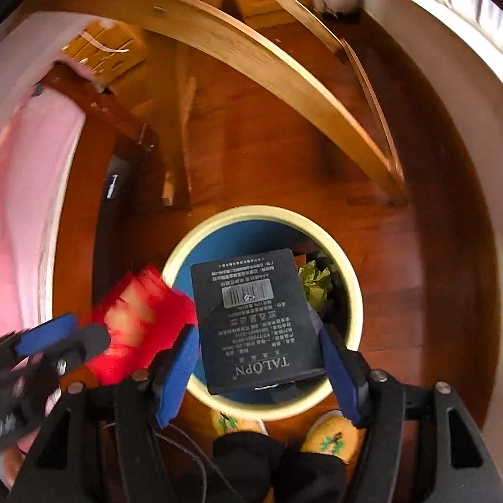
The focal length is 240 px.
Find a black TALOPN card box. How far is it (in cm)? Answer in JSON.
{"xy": [258, 337], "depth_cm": 11.3}
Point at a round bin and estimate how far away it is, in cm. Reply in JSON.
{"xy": [245, 229], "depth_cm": 28.9}
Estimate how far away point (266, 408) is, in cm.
22.7
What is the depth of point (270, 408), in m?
0.225
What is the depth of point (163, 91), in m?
0.183
